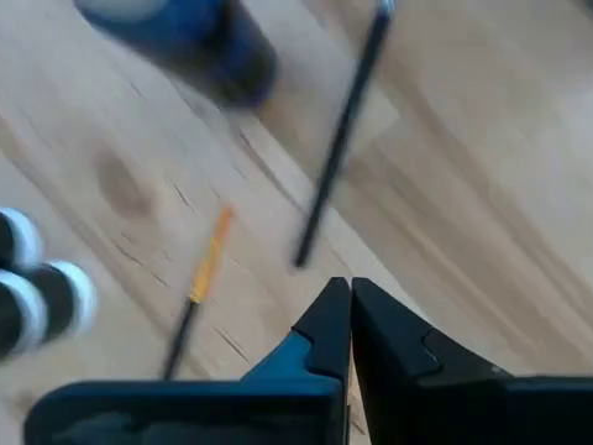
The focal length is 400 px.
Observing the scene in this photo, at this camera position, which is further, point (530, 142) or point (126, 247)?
point (126, 247)

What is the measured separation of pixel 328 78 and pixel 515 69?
7.1 centimetres

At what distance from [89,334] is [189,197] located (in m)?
0.078

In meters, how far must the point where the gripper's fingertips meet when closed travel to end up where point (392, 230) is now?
0.054

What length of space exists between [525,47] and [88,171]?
0.185m

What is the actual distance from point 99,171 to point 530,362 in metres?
0.194

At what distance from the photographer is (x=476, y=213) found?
0.491ft

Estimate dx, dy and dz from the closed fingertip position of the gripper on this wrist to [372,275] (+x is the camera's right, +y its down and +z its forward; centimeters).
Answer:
(1.4, 0.2, 4.9)

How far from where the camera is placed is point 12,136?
186 millimetres

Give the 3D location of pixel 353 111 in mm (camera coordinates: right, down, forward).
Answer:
(23, -43, 156)

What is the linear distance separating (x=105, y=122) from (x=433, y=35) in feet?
0.461

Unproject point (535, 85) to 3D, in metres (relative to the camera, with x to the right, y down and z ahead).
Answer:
(0.089, -0.051, 0.144)

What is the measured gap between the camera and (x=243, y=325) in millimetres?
169

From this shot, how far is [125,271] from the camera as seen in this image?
17.8cm

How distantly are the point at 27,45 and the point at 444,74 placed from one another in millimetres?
180

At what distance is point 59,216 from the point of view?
183mm

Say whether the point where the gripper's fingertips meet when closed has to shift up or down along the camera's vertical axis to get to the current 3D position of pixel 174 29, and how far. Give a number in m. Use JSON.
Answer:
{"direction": "up", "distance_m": 0.064}

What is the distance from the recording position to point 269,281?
166 mm

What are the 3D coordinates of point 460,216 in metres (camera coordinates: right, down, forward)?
(0.063, -0.002, 0.151)

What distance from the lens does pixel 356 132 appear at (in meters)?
0.157

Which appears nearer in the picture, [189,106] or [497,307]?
[497,307]

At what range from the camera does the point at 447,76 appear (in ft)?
0.491

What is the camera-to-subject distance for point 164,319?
17.5cm

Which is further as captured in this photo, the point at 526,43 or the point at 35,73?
the point at 35,73

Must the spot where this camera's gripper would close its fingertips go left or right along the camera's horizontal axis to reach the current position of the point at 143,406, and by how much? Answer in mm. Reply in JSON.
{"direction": "left", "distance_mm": 29}
